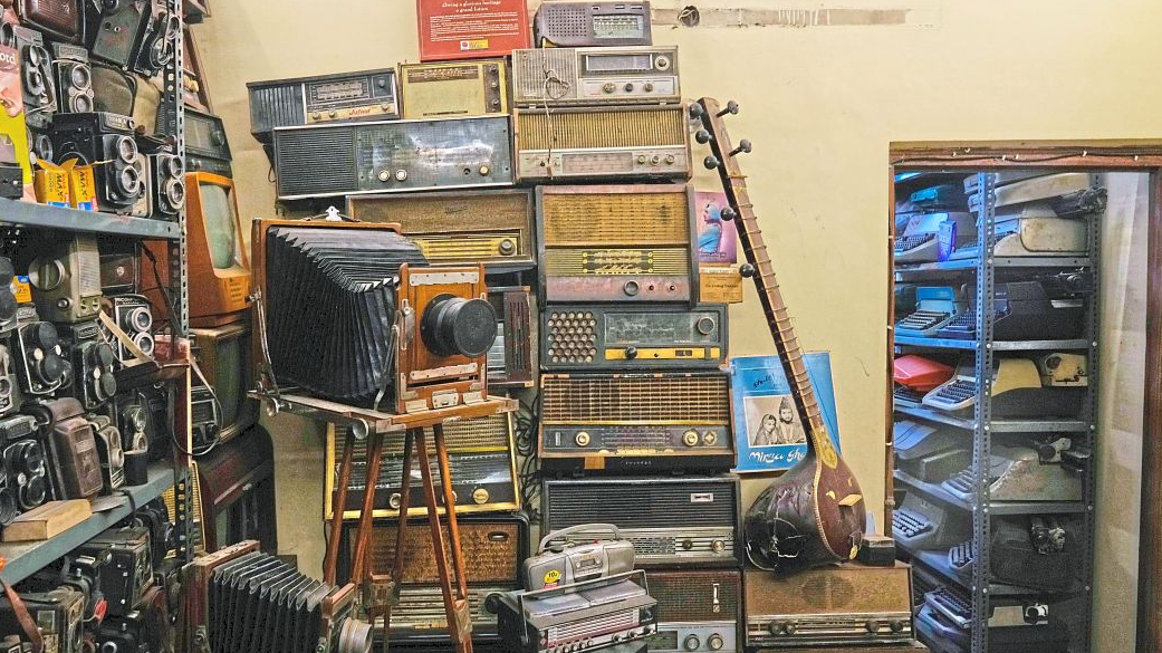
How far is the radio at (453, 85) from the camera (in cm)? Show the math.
Opposite edges: (398, 92), (507, 86)
Physical size ≈ 28.1 cm
Size in pixels = √((507 - 398)² + (92 - 86)²) = 109 px
Focal length ≈ 920 px
Depth = focal length × physical size / size in pixels = 920 × 28.1 / 109 = 237.2 cm
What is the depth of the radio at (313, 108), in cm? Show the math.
Opposite edges: (250, 112), (398, 97)
Physical size ≈ 40.7 cm
Size in pixels = √((398 - 250)² + (112 - 97)²) = 149 px
Depth = focal length × physical size / size in pixels = 920 × 40.7 / 149 = 251.3 cm
